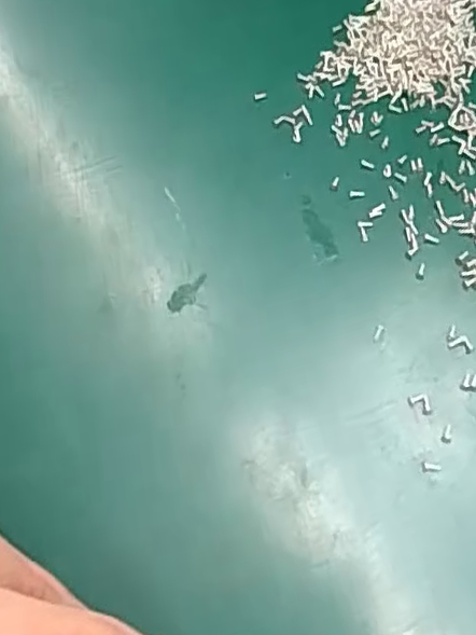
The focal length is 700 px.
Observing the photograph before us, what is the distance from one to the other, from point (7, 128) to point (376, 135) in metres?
0.448

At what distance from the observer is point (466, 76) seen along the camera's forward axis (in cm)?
22.5

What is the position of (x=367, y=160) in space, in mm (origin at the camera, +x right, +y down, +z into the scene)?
(41, -50, 216)

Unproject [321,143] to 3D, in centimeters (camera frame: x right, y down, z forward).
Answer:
(2.7, -5.7, 22.3)

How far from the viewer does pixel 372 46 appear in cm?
23.2

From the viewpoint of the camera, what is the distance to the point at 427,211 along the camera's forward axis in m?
0.208

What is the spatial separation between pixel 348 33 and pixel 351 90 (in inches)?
1.00

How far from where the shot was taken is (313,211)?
8.41 inches

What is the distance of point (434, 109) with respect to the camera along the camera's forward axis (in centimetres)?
22.1

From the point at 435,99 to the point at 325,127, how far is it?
0.123 ft

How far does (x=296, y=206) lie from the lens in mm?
214

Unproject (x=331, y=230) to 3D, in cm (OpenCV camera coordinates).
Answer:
(2.8, -2.7, 21.0)

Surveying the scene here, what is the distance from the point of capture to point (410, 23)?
234mm

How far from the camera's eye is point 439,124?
219mm

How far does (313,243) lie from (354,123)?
45 mm

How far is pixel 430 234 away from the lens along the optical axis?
206mm

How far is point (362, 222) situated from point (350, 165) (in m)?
0.021
